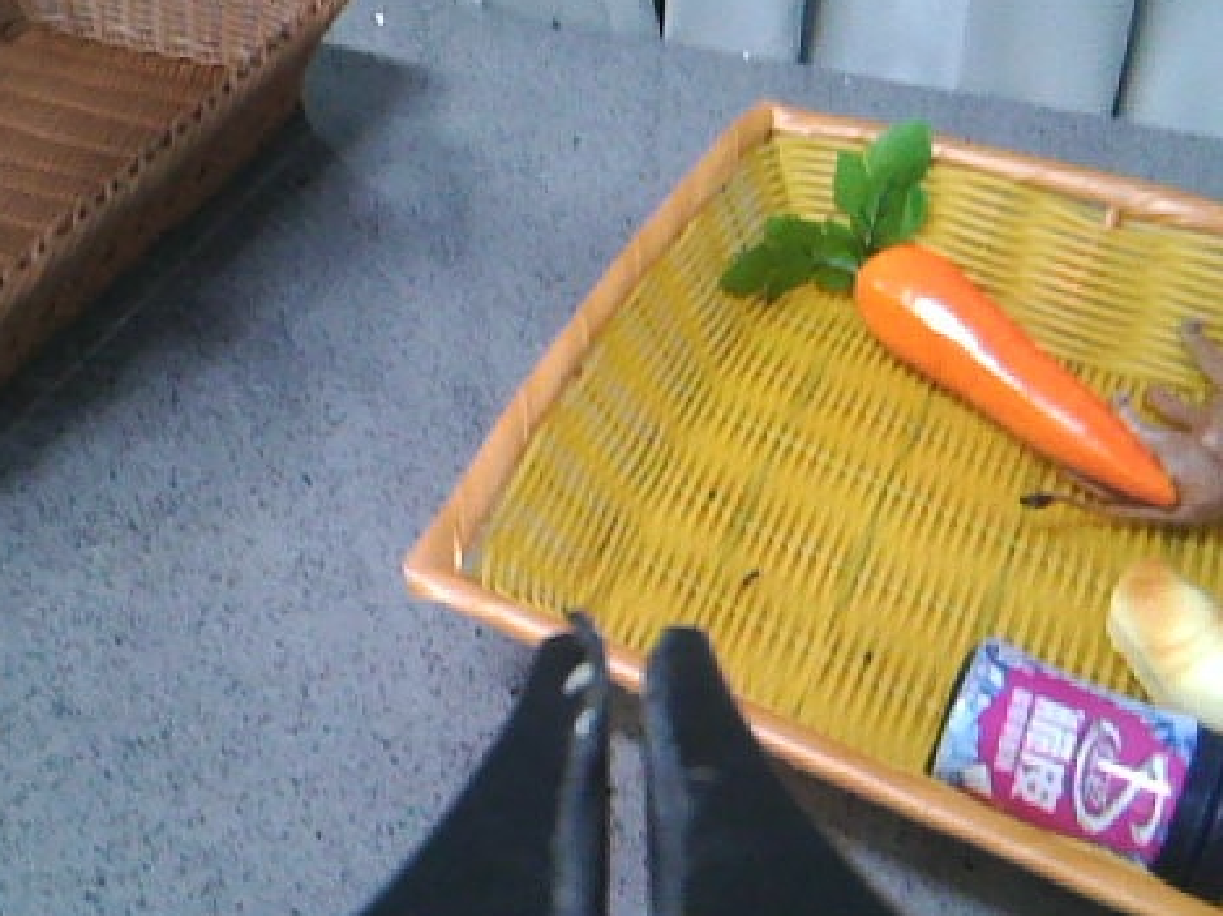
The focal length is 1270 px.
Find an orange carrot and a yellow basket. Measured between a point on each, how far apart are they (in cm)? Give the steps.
Orange carrot: at (924, 309), depth: about 48.8 cm
Yellow basket: at (715, 460), depth: about 47.8 cm
Difference in the image plane: about 9.9 cm
Depth difference = 48.8 - 47.8 = 1.0 cm
Distance = sqrt(difference in the image plane^2 + depth difference^2) = sqrt(9.9^2 + 1.0^2) = 10.0 cm
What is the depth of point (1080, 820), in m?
0.335
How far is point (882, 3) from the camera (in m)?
0.673
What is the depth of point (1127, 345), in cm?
50.9
